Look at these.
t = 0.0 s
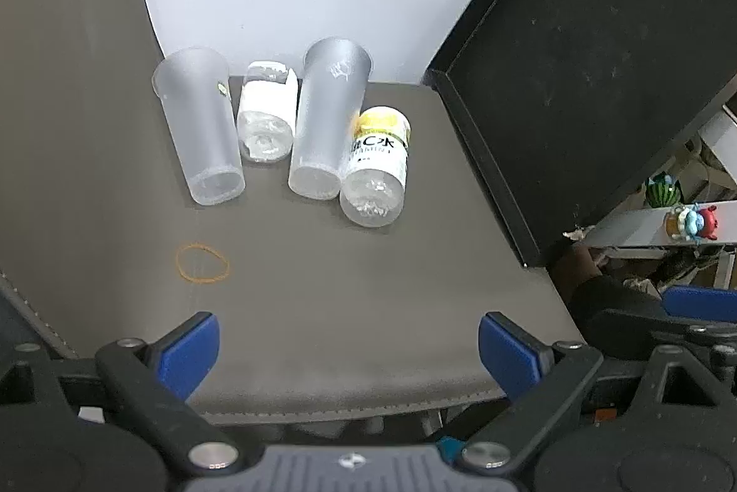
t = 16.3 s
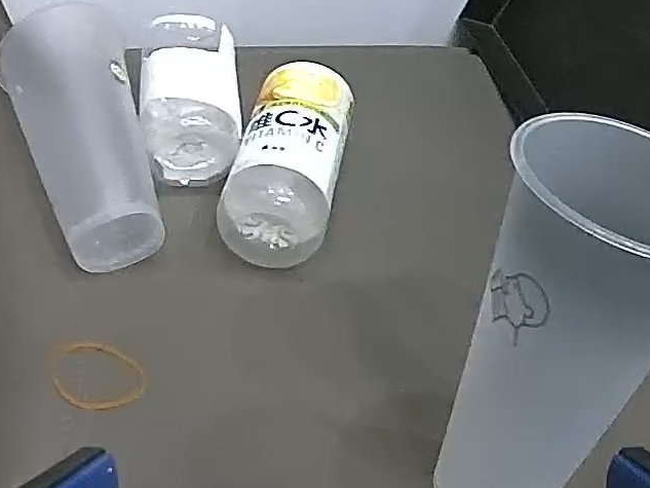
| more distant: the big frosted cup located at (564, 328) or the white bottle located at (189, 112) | The white bottle. |
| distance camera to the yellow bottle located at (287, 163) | 0.405 m. |
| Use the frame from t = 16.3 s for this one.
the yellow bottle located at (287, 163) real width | 0.057 m. |
